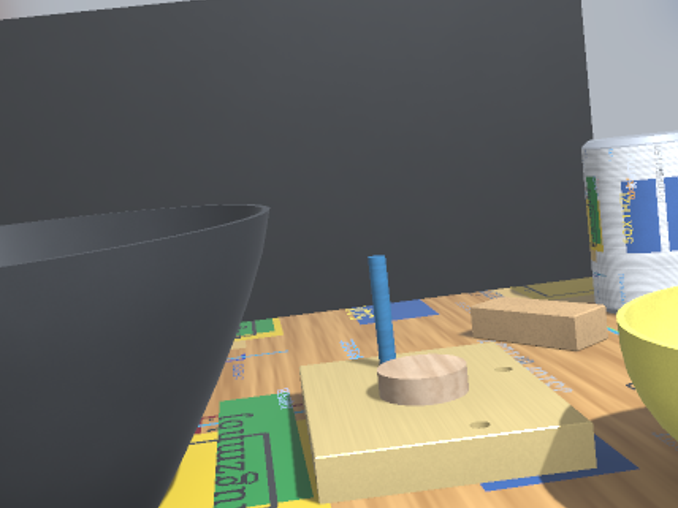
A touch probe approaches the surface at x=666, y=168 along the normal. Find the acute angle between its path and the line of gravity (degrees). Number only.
90
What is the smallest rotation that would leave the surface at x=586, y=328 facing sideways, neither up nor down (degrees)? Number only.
0
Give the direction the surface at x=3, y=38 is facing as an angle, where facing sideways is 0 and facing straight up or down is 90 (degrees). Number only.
0
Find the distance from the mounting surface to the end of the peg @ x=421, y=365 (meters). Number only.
0.011
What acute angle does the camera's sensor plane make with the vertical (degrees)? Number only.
7
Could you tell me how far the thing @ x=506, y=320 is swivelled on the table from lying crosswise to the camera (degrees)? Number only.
49
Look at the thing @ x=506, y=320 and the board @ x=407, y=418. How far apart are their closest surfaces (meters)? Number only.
0.053
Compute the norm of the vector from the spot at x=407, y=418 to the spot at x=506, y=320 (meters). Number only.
0.181
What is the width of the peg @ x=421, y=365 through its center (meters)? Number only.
0.038
